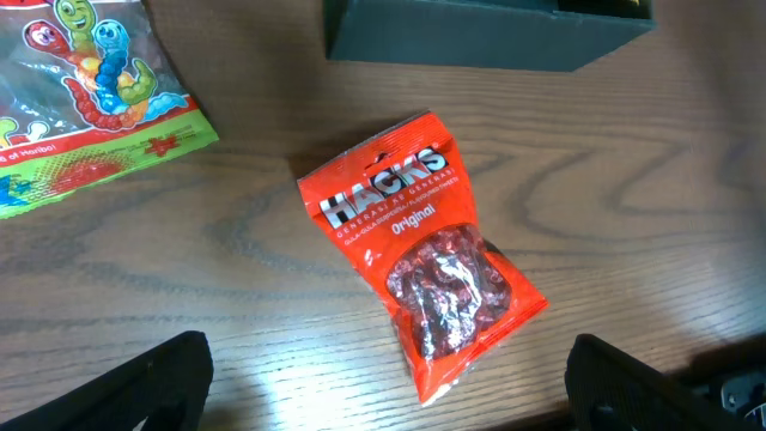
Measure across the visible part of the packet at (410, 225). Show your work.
Real span ≈ 15.9 cm
Edge pixels: (361, 143), (485, 351)
Span in the image = √((485 − 361)² + (351 − 143)²) = 242 px
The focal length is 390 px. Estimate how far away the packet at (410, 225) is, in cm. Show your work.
Depth = focal length × real span / span in the image = 390 × 15.9 / 242 = 25.6 cm
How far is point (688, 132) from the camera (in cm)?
36.0
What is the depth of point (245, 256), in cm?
24.1
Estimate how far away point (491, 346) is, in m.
0.290
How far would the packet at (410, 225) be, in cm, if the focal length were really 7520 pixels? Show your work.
Depth = focal length × real span / span in the image = 7520 × 15.9 / 242 = 494.1 cm
